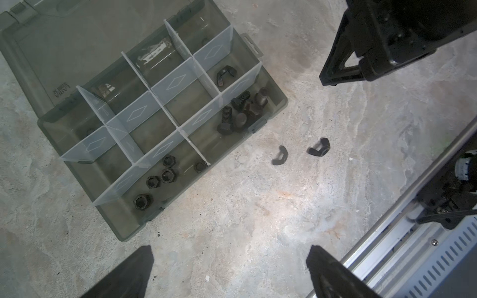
The off-center distance of the hex nut at 153,182 from the gripper centerline is 5.0 inches to the left.
Along the gripper's pointing direction, the hex nut at 153,182 lies ahead of the fingertips by 6.2 inches.
